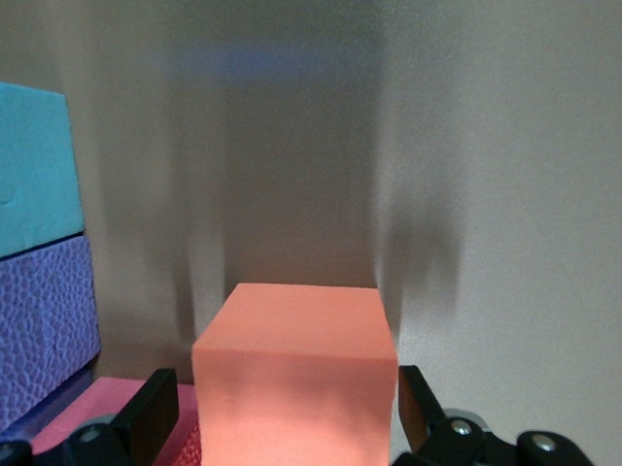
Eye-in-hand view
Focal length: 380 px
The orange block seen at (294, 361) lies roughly 0.058 meters from the fingertips.
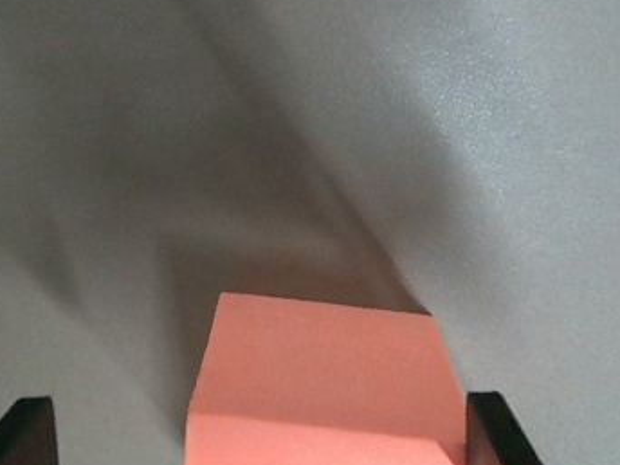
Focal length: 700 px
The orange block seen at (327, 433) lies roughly 0.027 meters from the fingertips.
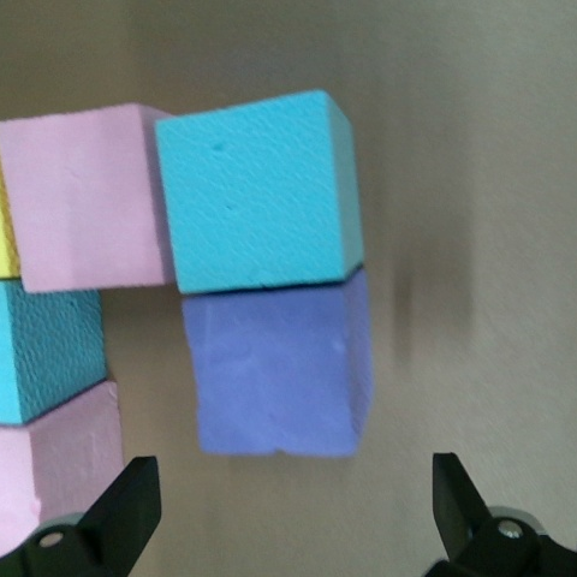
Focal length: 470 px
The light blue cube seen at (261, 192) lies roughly 0.093 meters from the fingertips.
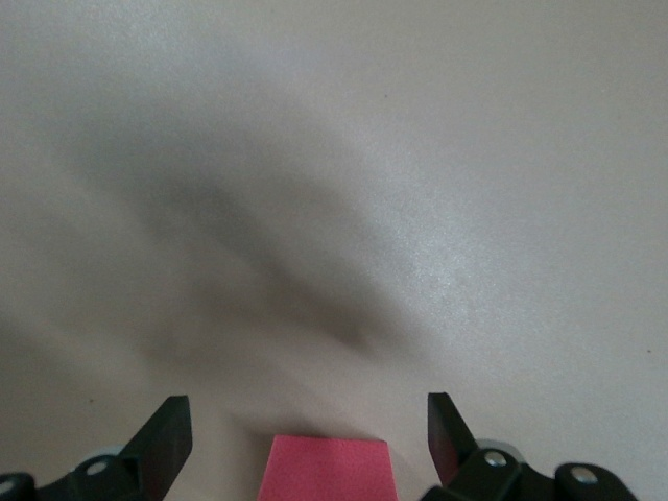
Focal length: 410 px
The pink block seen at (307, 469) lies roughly 0.044 meters from the fingertips.
